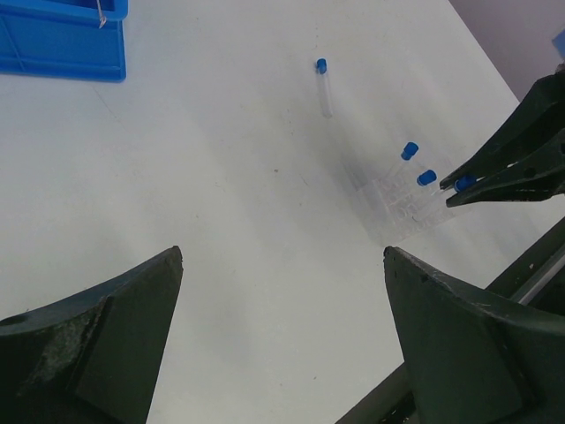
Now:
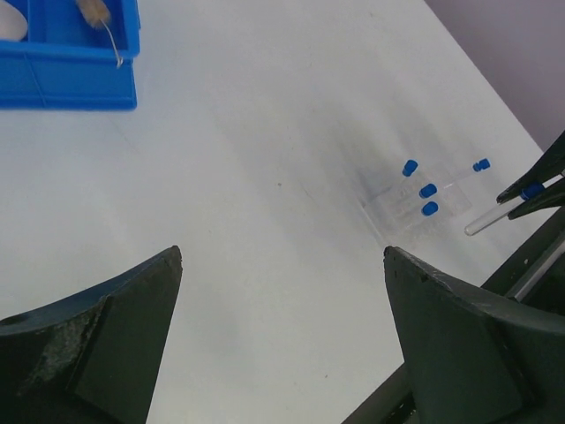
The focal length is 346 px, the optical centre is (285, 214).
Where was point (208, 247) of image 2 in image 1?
[195, 234]
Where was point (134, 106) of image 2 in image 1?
[123, 77]
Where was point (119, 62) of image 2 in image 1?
[102, 23]
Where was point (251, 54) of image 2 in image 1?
[253, 30]
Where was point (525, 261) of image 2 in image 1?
[531, 266]
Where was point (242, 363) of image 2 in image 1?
[225, 360]
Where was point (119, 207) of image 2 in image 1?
[100, 185]
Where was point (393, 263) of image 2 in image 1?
on the gripper
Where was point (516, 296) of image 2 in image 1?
[521, 301]
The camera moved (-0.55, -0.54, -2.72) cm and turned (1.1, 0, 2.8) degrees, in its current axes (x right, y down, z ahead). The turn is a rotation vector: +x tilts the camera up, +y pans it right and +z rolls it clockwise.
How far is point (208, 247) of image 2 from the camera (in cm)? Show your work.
Same point in image 1: (195, 234)
Lens distortion: small
Without the rotation = (195, 234) rotated by (-1.1, 0, -2.8) degrees = (196, 245)
Shift in x = 196 - 208 = -12 px
Pixels from centre = 196 - 285 = -89 px
Depth = (focal length × move right - pixels from centre × move ahead) / shift = (346 × (-0.55) - (-89) × (-2.72)) / (-12) = (-190.3 - 242.08) / (-12) = -432.38 / (-12) = 36.0 cm
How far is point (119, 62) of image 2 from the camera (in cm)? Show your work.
Same point in image 1: (102, 23)
Lens distortion: small
Without the rotation = (102, 23) rotated by (-1.1, 0, -2.8) degrees = (95, 41)
Shift in x = 95 - 119 = -24 px
Pixels from centre = 95 - 285 = -190 px
Depth = (focal length × move right - pixels from centre × move ahead) / shift = (346 × (-0.55) - (-190) × (-2.72)) / (-24) = (-190.3 - 516.8) / (-24) = -707.1 / (-24) = 29.5 cm
